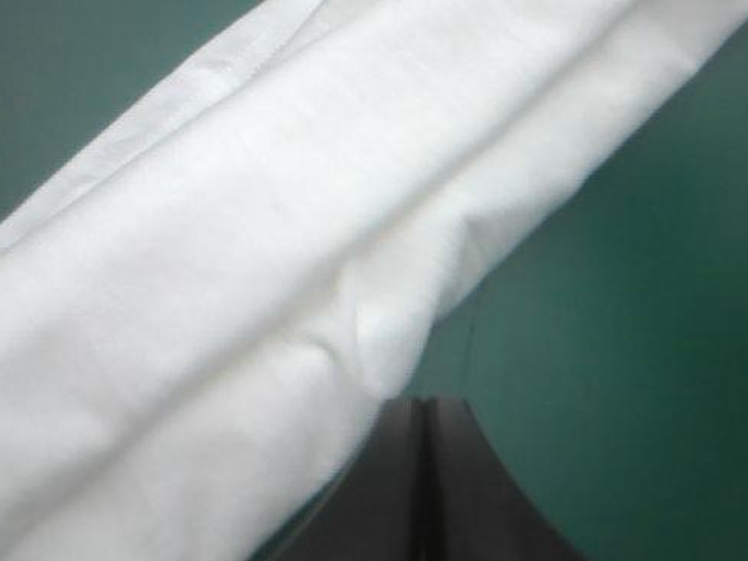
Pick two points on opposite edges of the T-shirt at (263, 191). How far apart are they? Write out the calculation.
Actual size ≈ 11.7 cm
Endpoints: (157, 84), (421, 352)
Apparent size = √((421 − 157)² + (352 − 84)²) = 376 px
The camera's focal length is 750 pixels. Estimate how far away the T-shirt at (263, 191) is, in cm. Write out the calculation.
Distance = focal length × actual size / apparent size = 750 × 11.7 / 376 = 23.3 cm
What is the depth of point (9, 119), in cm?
22.6
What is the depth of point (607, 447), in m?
0.25
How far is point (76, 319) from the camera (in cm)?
20.5
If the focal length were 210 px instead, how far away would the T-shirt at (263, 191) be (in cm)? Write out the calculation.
Distance = focal length × actual size / apparent size = 210 × 11.7 / 376 = 6.5 cm
